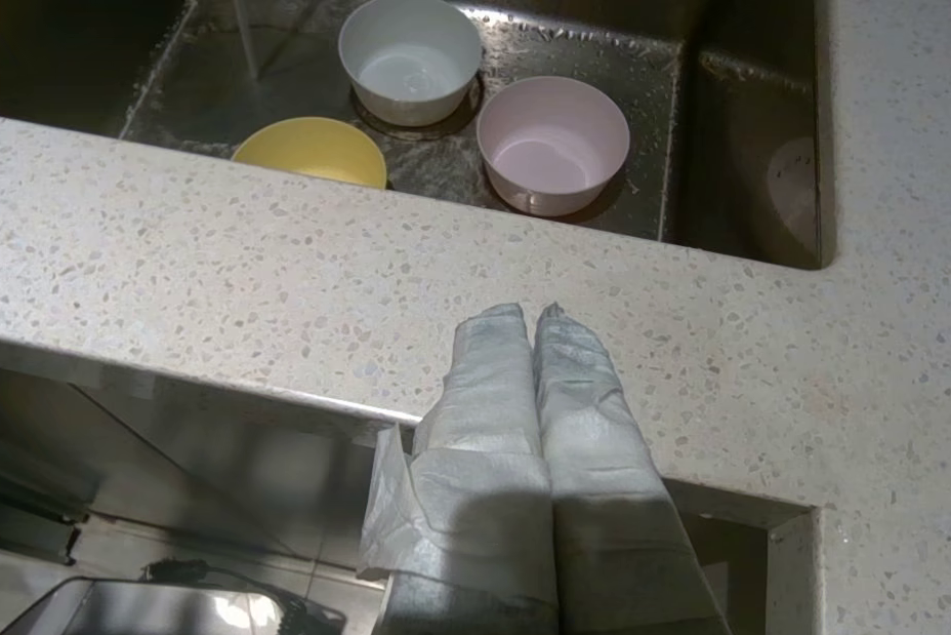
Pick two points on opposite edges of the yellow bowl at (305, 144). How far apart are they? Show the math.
Physical size ≈ 10.7 cm
Edges: (252, 135), (383, 158)
Apparent size = √((383 - 252)² + (158 - 135)²) = 133 px
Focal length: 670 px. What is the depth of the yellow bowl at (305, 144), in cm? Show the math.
Distance from the camera = focal length × physical size / apparent size = 670 × 10.7 / 133 = 53.9 cm
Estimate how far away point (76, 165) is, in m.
0.28
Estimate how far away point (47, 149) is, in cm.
28.3
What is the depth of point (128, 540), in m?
1.03
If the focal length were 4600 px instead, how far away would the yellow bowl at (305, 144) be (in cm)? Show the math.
Distance from the camera = focal length × physical size / apparent size = 4600 × 10.7 / 133 = 370.1 cm
